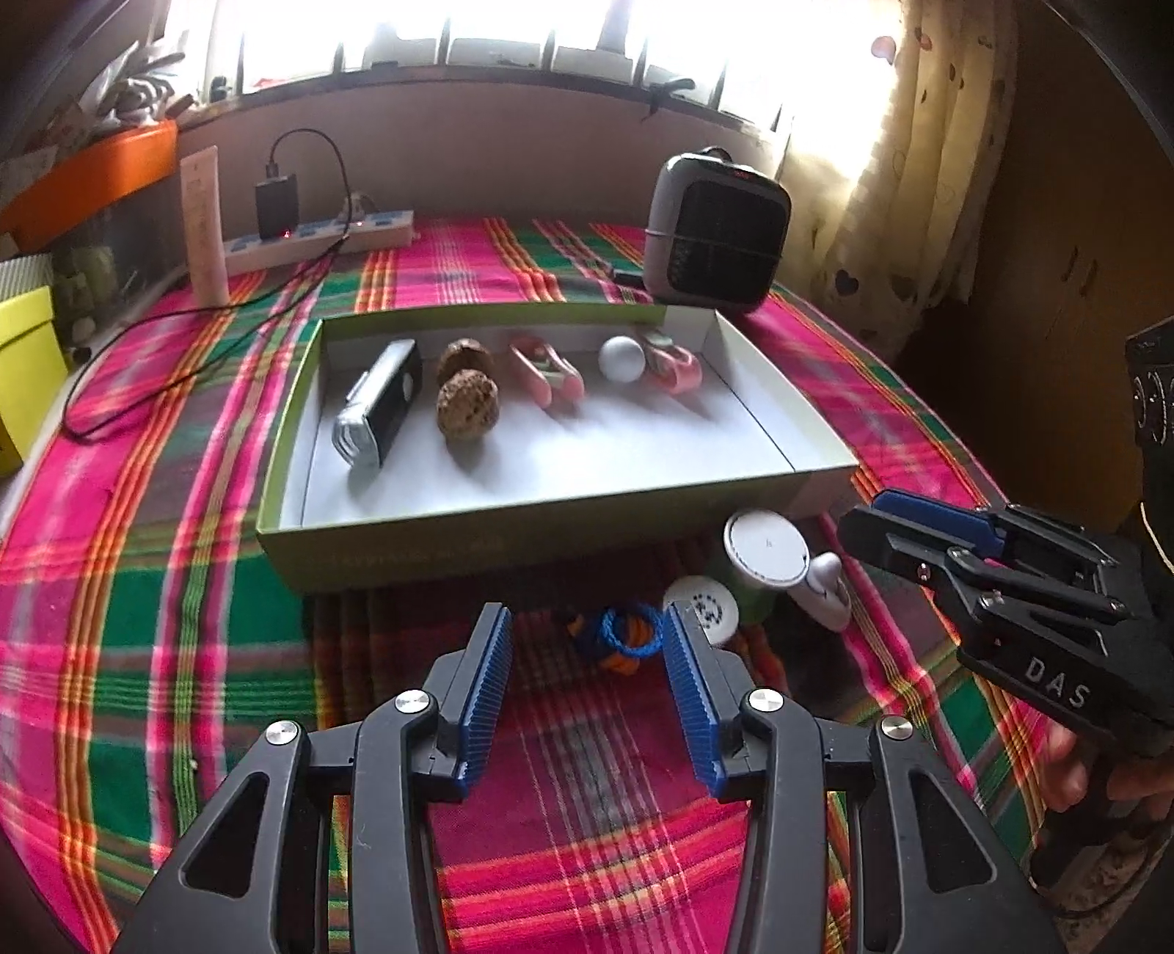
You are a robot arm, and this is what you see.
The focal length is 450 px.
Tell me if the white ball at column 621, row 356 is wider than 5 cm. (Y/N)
N
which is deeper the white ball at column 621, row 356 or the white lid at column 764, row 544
the white ball
